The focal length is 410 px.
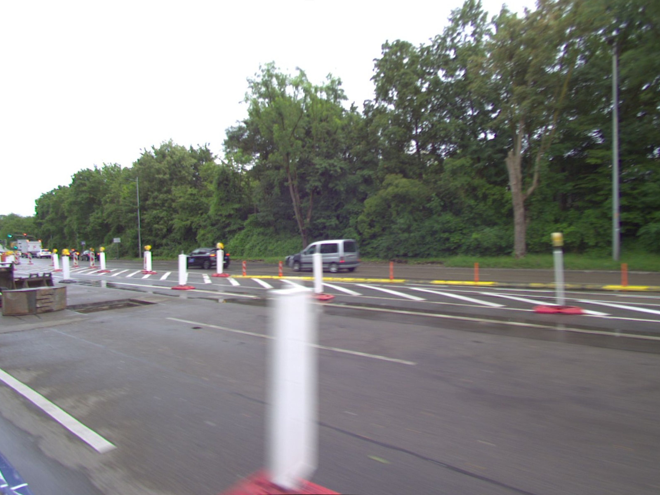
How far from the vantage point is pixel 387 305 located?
1014 centimetres

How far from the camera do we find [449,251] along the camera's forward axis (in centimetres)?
2604

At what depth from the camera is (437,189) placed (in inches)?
1127

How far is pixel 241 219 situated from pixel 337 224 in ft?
65.1

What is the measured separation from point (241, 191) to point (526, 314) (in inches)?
1557

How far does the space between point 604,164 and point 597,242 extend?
4.32 metres

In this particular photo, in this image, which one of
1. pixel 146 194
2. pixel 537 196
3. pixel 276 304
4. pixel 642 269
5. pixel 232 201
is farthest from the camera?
pixel 146 194

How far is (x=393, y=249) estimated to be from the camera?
27152 millimetres

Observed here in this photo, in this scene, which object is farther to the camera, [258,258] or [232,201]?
[232,201]

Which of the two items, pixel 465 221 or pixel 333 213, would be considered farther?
pixel 333 213

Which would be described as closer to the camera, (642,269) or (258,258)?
(642,269)

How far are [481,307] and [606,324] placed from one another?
7.77 feet

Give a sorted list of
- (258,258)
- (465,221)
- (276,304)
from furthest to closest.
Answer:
(258,258) > (465,221) > (276,304)

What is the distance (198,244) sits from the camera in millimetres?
47282

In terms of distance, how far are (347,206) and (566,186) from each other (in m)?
14.0

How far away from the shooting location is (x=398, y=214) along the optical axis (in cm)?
2659

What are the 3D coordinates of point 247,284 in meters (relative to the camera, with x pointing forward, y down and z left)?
(16.20, 1.44, 3.29)

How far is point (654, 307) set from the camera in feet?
28.5

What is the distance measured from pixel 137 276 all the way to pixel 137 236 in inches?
1215

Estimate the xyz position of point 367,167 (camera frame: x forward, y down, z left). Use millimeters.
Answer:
(31076, -5871, -2818)

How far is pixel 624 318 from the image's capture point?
7850 millimetres

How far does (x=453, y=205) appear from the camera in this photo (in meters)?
29.6

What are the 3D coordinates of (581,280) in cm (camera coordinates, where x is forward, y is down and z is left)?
(1551, 117, -920)
